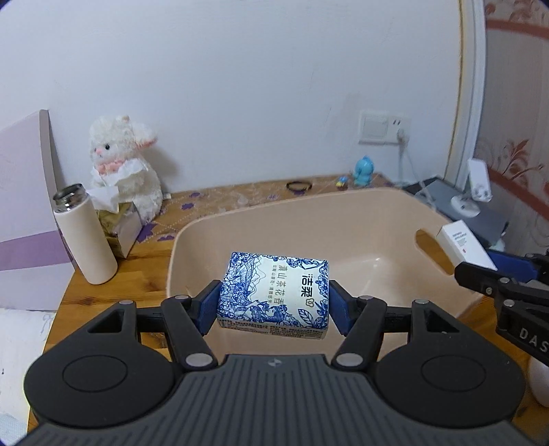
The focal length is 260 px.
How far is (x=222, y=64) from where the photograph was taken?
1.498 ft

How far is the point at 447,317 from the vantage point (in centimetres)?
7.5

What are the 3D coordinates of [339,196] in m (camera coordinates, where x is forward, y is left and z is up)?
(0.309, -0.078, 0.033)

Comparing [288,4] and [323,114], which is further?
[323,114]

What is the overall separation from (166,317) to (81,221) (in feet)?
0.989

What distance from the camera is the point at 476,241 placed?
161mm

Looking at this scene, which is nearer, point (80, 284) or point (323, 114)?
point (80, 284)

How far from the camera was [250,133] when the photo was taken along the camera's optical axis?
55.9cm

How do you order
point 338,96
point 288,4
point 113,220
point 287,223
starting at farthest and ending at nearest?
point 338,96 → point 288,4 → point 113,220 → point 287,223

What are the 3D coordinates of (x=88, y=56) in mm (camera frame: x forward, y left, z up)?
(351, 409, 363)

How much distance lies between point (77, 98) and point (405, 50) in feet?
2.694

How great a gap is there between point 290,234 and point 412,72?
60.5 cm

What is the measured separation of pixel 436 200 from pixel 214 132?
605mm

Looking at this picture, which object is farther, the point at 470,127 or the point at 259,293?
the point at 470,127

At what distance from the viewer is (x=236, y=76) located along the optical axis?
47.8cm

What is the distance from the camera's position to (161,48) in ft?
1.317

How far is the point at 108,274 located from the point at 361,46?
0.710 meters

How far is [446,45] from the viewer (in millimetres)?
504

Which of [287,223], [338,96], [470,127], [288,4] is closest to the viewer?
[287,223]

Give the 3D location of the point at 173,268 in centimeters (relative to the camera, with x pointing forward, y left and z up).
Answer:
(20.6, 8.8, -3.9)

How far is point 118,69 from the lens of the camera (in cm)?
39.4

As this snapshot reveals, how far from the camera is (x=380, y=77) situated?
54.1 centimetres

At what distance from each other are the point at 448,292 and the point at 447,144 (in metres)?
0.686
